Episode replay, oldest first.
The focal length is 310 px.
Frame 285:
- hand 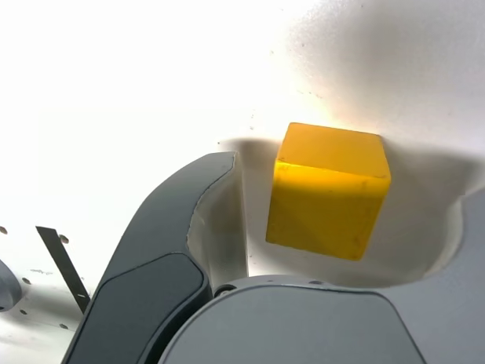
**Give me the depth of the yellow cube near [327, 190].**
113 mm

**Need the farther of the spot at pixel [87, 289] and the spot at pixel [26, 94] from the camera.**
the spot at pixel [87, 289]

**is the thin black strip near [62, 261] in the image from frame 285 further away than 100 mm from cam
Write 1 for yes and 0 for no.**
1

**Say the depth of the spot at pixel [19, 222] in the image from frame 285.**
243 mm

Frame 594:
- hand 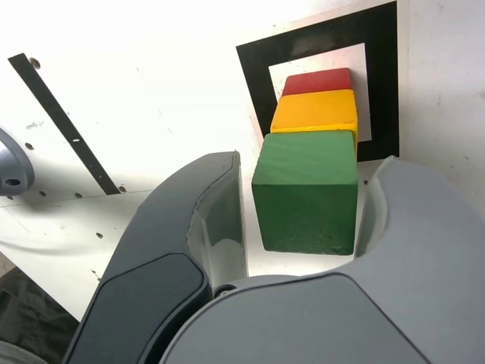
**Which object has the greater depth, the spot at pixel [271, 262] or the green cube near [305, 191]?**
the spot at pixel [271, 262]

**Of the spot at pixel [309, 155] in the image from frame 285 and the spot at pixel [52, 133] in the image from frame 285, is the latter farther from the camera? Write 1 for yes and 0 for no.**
1

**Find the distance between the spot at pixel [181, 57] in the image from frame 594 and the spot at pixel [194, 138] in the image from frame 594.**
67 mm

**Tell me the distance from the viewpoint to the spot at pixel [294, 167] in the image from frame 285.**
112 mm

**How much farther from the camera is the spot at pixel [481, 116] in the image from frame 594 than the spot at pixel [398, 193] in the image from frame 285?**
52 mm

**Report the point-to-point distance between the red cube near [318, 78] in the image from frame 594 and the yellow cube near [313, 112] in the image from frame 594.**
51 mm

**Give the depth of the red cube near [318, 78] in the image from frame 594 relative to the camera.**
193 mm

